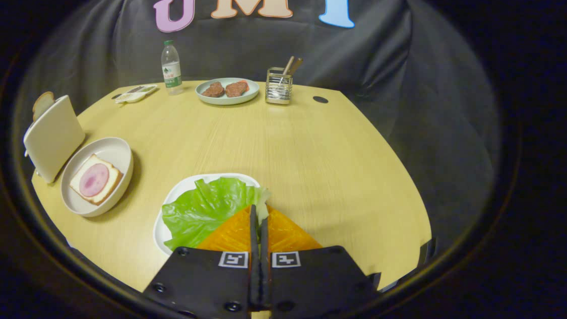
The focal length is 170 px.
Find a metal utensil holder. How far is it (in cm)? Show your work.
Location: (279, 86)
Edge pixels: (265, 84), (292, 86)
Span in the image = √((292 - 265)² + (86 - 84)²) = 27 px
True span ≈ 7.8 cm
Depth = focal length · true span / span in the image = 170 · 7.8 / 27 = 49.1 cm
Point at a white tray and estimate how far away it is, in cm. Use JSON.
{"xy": [172, 195], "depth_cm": 20.1}
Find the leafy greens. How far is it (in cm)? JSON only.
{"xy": [202, 208], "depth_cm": 16.5}
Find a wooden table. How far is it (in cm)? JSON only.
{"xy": [258, 142], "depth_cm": 33.3}
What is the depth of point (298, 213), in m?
0.212
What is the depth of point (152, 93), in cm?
55.2
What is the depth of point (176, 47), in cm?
64.4
